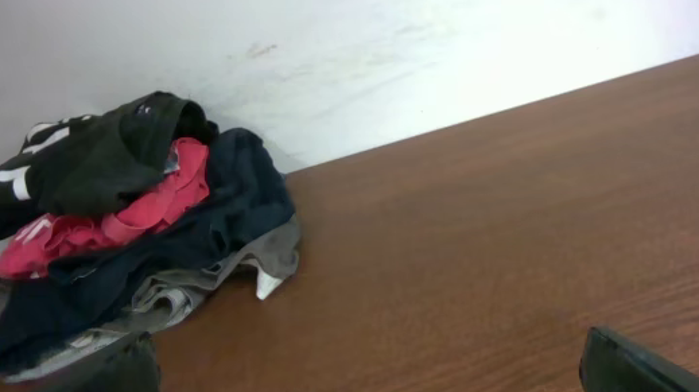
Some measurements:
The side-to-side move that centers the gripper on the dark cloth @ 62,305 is 27cm left.
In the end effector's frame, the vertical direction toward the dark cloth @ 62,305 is down.
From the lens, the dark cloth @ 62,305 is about 38cm away.
